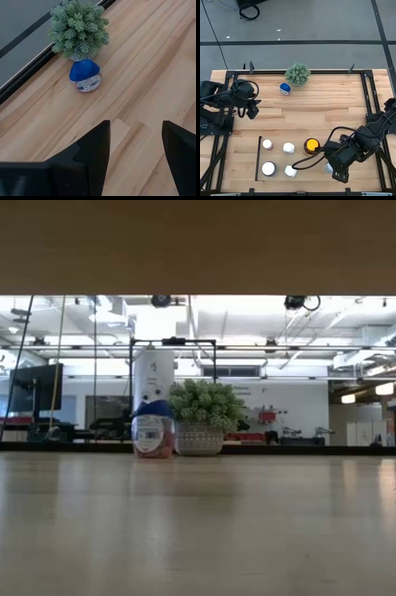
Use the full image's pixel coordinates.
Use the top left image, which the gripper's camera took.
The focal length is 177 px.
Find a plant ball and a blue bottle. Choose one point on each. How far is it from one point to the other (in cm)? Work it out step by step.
Plant ball: at (79, 27), depth ~ 37.3 cm
Blue bottle: at (85, 75), depth ~ 38.4 cm
Gap in the image plane ~ 10.2 cm
Depth gap = 38.4 - 37.3 = 1.1 cm
Distance = sqrt(gap in the image plane**2 + depth gap**2) = sqrt(10.2**2 + 1.1**2) = 10.3 cm
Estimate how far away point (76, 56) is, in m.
0.436
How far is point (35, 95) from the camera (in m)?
0.449
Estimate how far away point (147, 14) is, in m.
0.570
